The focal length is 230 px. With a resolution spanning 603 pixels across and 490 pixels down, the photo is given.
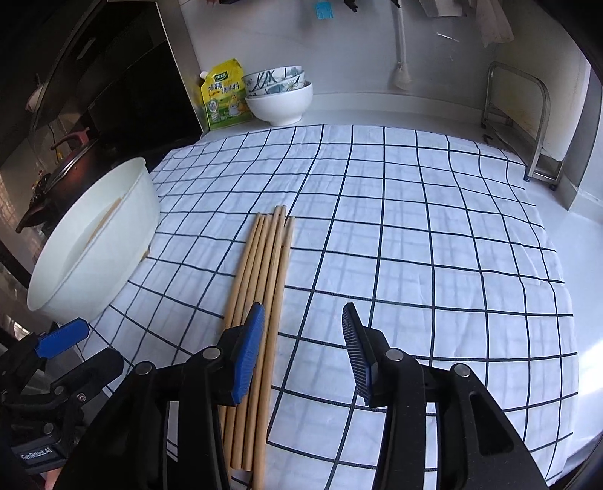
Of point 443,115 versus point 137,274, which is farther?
point 443,115

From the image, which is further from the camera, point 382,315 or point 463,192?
point 463,192

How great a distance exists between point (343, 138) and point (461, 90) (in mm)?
330

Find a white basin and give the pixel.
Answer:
[98,245]

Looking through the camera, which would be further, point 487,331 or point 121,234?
point 121,234

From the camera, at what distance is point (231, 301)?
0.18 metres

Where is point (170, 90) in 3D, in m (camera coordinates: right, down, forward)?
(-0.329, -0.416, 0.397)

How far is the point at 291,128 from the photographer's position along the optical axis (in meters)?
0.35

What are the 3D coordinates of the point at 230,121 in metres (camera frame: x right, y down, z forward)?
(-0.183, -0.342, 0.493)

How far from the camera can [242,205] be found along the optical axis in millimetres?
268

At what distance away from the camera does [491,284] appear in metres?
0.15

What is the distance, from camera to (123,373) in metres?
0.15

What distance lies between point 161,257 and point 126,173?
8.73 inches

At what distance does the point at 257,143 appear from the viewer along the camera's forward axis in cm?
35.9

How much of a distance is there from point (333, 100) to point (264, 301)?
47.4 cm

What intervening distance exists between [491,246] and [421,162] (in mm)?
155

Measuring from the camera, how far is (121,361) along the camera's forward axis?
158 mm

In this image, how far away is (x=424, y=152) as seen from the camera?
0.884 feet
